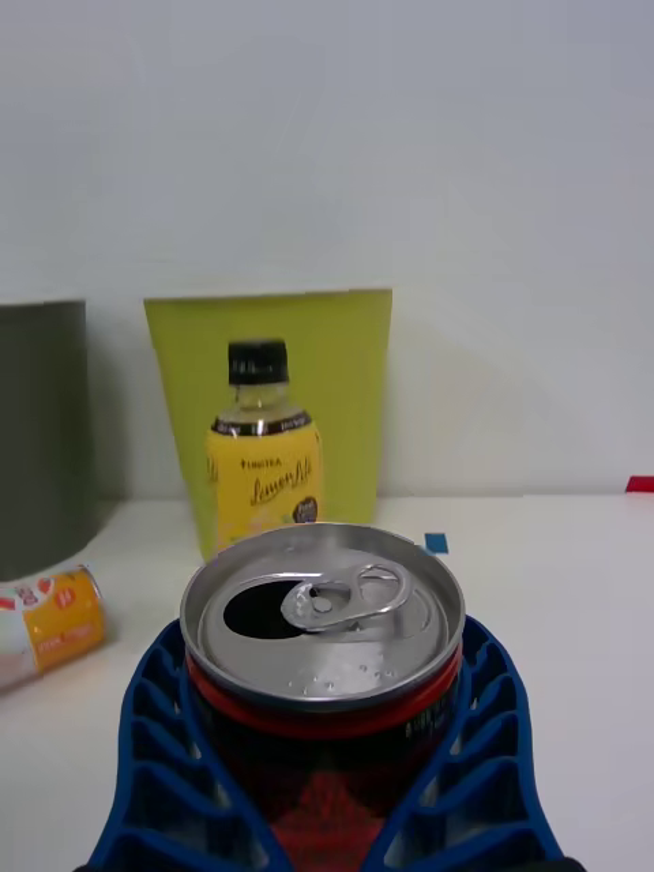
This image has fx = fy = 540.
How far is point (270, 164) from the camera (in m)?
0.484
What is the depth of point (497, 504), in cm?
55.6
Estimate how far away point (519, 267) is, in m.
0.505
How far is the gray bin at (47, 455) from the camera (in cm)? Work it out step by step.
Actual size ≈ 22.6 cm
Opposite edges: (48, 303), (48, 564)
Size in pixels = 564 - 303 = 261 px
Distance = focal length × actual size / size in pixels = 540 × 22.6 / 261 = 46.8 cm
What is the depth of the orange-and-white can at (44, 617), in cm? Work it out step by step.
Actual size ≈ 5.5 cm
Opposite edges: (35, 581), (56, 665)
Size in pixels = √((56 - 35)² + (665 - 581)²) = 87 px
Distance = focal length × actual size / size in pixels = 540 × 5.5 / 87 = 34.1 cm
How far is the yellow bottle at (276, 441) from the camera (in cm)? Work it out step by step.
Actual size ≈ 5.9 cm
Opposite edges: (206, 448), (320, 437)
Size in pixels = √((320 - 206)² + (448 - 437)²) = 115 px
Distance = focal length × actual size / size in pixels = 540 × 5.9 / 115 = 27.7 cm
